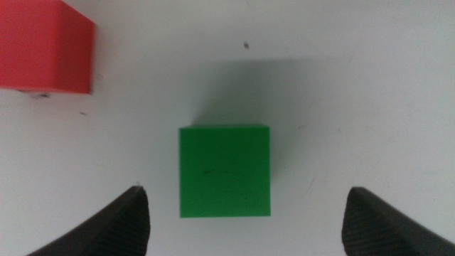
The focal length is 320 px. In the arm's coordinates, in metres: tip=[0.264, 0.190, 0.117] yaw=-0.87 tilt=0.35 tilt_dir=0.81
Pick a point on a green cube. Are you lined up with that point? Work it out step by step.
Green cube: at (225, 150)
Going straight down, the gripper lands at: (244, 186)
Gap right in the picture ≈ -0.010 m
Gap up in the picture ≈ 0.019 m
Picture right, in the arm's axes = (cos(yaw), sin(yaw)) = (cos(-0.87), sin(-0.87)) = (0.645, -0.764)
Picture up, in the arm's axes = (-sin(yaw), cos(yaw)) = (0.764, 0.645)
Move = gap right * picture right + gap up * picture up = -0.010 * (0.645, -0.764) + 0.019 * (0.764, 0.645) = (0.008, 0.020) m
Goal = tip + move = (0.264, 0.190) + (0.008, 0.020) = (0.272, 0.210) m
Length of the move = sqrt(0.008^2 + 0.020^2) = 0.022 m
Lined up (within 0.02 m)? 0.022 >= 0.02, so no
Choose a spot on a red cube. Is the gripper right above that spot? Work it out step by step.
Red cube: at (46, 31)
Going straight down, the gripper lands at: (244, 186)
Gap right in the picture ≈ -0.099 m
Gap up in the picture ≈ 0.078 m
Picture right, in the arm's axes = (cos(yaw), sin(yaw)) = (cos(-0.87), sin(-0.87)) = (0.645, -0.764)
Picture up, in the arm's axes = (-sin(yaw), cos(yaw)) = (0.764, 0.645)
Move = gap right * picture right + gap up * picture up = -0.099 * (0.645, -0.764) + 0.078 * (0.764, 0.645) = (-0.004, 0.126) m
Goal = tip + move = (0.264, 0.190) + (-0.004, 0.126) = (0.260, 0.316) m
Length of the move = sqrt((-0.004)^2 + 0.126^2) = 0.126 m
Lined up (within 0.02 m)? 0.126 >= 0.02, so no
